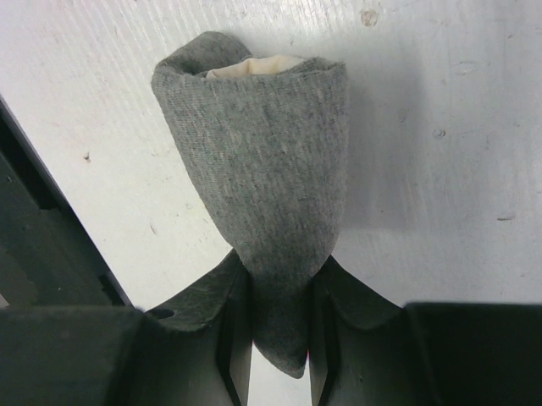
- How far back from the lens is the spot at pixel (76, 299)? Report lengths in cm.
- 28.0 cm
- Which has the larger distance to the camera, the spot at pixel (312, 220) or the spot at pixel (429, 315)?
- the spot at pixel (312, 220)
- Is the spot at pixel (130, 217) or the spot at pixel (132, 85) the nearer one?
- the spot at pixel (132, 85)
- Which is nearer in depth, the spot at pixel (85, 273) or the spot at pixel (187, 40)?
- the spot at pixel (187, 40)
